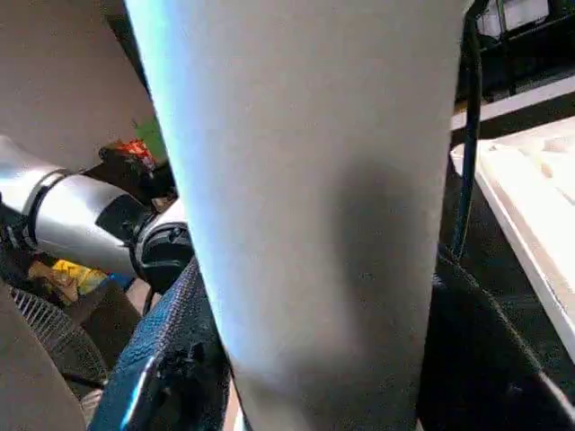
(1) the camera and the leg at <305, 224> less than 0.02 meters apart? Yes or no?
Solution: no
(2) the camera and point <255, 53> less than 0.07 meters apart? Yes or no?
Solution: yes
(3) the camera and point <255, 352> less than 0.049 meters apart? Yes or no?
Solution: no
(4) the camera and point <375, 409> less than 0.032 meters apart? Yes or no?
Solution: no
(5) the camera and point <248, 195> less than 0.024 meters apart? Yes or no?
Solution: no
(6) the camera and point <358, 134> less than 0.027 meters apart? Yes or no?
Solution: no
